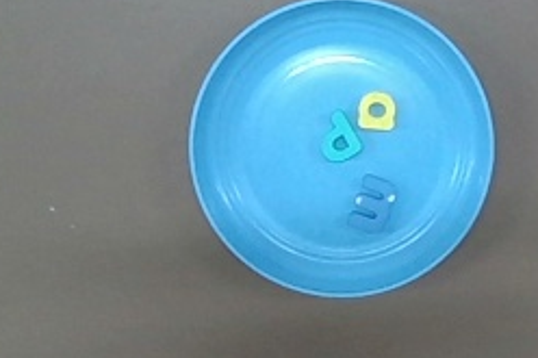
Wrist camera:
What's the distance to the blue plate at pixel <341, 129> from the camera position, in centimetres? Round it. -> 56cm.
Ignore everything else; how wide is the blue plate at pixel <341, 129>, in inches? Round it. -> 8in.
